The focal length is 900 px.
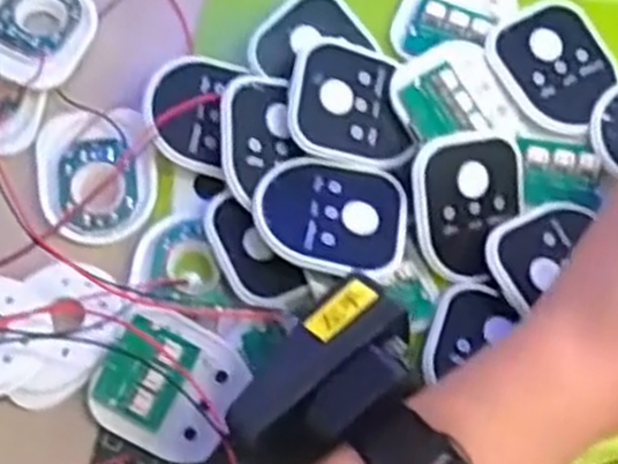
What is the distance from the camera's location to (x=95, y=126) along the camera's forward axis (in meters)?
0.368

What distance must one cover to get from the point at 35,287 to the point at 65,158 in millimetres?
56

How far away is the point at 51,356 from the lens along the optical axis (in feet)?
1.094

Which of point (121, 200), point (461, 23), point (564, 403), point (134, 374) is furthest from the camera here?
point (461, 23)

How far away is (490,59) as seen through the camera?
38.7 centimetres

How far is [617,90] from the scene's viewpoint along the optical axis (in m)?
0.389

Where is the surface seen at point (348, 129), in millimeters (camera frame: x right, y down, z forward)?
(15, -40, 358)

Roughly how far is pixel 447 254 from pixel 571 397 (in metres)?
0.096

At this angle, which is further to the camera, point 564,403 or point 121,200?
point 121,200

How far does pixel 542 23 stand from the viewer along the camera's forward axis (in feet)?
1.292

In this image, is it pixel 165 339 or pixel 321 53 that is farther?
pixel 321 53

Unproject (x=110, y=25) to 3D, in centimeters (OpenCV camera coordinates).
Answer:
(-8.7, -9.0, 38.4)

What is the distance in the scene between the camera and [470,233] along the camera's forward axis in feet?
1.181

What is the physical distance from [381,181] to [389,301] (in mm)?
72

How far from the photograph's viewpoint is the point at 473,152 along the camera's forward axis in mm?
352

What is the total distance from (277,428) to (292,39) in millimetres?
169

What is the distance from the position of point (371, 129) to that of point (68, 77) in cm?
12.8

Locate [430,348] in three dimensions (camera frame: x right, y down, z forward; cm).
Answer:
(4.4, 4.3, 34.0)

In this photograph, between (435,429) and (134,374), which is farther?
(134,374)

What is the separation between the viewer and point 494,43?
389mm

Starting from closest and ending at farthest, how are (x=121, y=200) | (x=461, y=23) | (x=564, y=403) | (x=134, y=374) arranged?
(x=564, y=403) < (x=134, y=374) < (x=121, y=200) < (x=461, y=23)

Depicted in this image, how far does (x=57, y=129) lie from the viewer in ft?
1.195

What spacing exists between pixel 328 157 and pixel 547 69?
104mm
